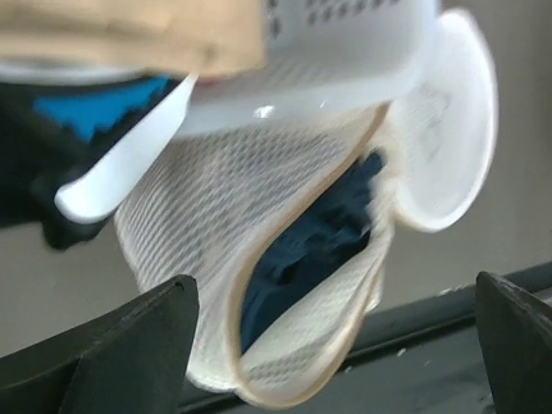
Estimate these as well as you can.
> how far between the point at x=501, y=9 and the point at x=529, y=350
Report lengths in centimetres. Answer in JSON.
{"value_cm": 39.2}
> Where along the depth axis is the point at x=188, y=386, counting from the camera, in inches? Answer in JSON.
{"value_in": 14.2}
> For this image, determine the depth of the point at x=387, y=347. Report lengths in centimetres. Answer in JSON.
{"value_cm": 42.0}
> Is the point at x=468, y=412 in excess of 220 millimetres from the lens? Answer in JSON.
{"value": true}
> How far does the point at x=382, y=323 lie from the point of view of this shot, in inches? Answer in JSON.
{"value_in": 16.4}
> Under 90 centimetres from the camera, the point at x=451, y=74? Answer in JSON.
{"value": true}
